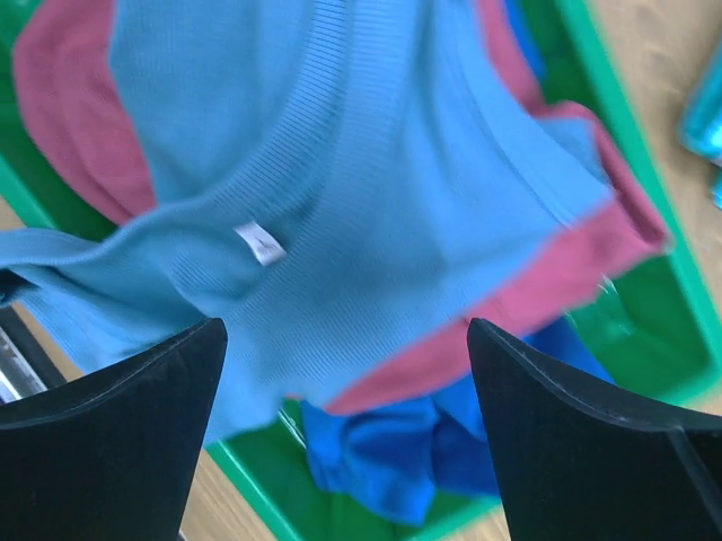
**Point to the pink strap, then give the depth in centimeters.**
not in the image

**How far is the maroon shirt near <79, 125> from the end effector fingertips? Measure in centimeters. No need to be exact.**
15

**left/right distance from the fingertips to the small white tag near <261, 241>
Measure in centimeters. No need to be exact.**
3 left

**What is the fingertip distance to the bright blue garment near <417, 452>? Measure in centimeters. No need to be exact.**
13

